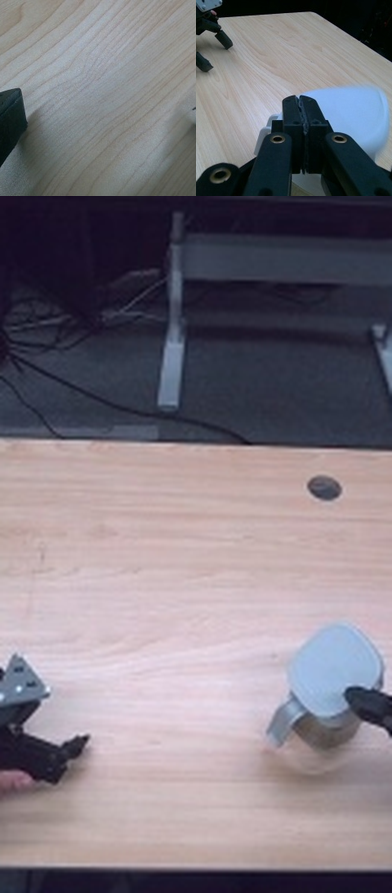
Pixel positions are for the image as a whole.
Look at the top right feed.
Depth to the spot at pixel [239, 50], please. -> It's 417 mm away.
What's the 3D distance the spot at pixel [306, 47] to the spot at pixel [373, 27]? -> They're about 1768 mm apart.
Work out whether the spot at pixel [210, 151] or the spot at pixel [363, 40] is the more distant one. -> The spot at pixel [363, 40] is the farther one.
